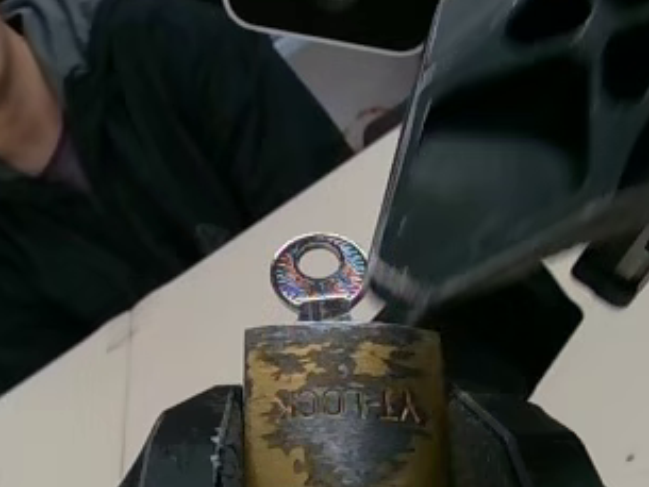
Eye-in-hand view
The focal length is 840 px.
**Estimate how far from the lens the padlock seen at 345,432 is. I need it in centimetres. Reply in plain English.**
From the viewpoint of this photo, the padlock seen at 345,432 is 9.0 cm away.

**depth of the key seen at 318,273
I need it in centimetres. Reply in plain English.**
The camera sees the key seen at 318,273 at a depth of 10.7 cm.

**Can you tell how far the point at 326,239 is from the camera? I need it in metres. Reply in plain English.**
The range from the camera to the point at 326,239 is 0.113 m.

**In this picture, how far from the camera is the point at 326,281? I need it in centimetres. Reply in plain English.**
Relative to the camera, the point at 326,281 sits at a depth of 10.8 cm.

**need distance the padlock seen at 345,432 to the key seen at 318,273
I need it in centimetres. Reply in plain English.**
A string stretched from the padlock seen at 345,432 to the key seen at 318,273 would measure 2.4 cm.

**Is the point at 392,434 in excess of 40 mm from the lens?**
yes

